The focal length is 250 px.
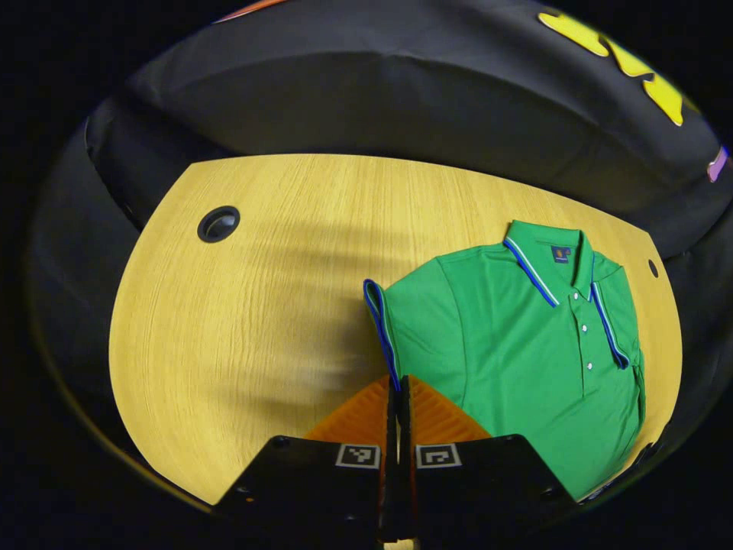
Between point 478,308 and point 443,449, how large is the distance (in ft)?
0.55

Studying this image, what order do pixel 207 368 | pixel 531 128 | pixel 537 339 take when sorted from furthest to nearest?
1. pixel 531 128
2. pixel 537 339
3. pixel 207 368

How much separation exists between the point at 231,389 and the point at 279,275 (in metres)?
0.12

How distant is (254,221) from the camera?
24.0cm

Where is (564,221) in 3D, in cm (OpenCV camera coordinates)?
(30.5, -10.0, 28.1)

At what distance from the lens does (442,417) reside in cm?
8.9

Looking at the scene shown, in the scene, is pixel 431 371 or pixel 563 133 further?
pixel 563 133

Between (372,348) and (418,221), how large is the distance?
156 mm

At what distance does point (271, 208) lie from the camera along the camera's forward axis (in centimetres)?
25.0

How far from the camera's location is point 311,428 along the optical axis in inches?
5.87

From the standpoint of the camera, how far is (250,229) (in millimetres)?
235

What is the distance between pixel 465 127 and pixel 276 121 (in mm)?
246

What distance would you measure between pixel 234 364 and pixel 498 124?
413 millimetres

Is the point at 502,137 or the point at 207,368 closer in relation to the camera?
the point at 207,368

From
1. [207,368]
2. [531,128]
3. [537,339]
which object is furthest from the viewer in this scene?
[531,128]

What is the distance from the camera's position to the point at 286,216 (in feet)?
0.80

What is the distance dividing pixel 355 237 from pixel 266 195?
12.9 cm

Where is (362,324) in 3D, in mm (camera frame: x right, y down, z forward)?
(-4, 45, 194)

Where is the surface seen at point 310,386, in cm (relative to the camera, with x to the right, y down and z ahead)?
(-4.6, 9.6, 16.6)

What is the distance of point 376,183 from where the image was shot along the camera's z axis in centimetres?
27.8

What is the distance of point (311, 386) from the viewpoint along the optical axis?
16.7cm

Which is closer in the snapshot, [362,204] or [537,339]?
[537,339]

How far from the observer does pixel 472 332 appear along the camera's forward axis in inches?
7.59
